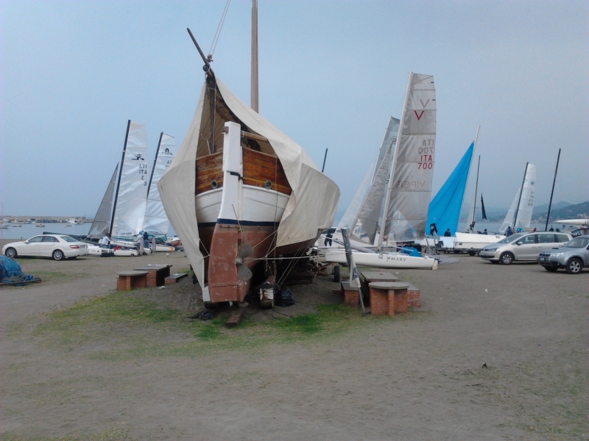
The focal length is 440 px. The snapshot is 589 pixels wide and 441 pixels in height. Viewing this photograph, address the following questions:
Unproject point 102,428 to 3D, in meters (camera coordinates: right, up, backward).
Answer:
(-1.74, -1.90, -3.99)

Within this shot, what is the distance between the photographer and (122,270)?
1909 centimetres

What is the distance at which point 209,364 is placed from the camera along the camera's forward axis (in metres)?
6.16

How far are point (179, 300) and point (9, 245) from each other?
1758 centimetres

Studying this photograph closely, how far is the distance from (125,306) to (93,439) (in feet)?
22.9

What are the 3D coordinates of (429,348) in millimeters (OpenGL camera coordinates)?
(2003, -1905, -6516)

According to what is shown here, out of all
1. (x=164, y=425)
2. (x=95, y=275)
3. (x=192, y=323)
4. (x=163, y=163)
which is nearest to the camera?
(x=164, y=425)

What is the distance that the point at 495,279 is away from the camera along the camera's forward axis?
14617 millimetres

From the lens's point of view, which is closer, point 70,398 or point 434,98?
point 70,398

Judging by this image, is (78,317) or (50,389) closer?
(50,389)

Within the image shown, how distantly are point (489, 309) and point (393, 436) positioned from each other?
6960 mm

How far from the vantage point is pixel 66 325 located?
8.75m

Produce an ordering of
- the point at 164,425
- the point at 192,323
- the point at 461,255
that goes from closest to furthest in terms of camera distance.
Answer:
the point at 164,425, the point at 192,323, the point at 461,255

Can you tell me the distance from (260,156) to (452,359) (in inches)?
243

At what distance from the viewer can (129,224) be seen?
31844 millimetres

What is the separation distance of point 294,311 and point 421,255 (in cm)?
1168

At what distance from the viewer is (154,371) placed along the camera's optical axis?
5.83m

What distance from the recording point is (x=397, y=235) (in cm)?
1870

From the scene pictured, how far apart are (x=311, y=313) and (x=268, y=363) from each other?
152 inches

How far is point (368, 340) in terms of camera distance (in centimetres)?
725

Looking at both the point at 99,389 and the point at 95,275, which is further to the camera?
the point at 95,275

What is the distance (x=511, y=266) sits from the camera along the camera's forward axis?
1961 centimetres

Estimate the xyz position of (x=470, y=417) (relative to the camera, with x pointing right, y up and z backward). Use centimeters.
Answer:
(166, -185, -413)
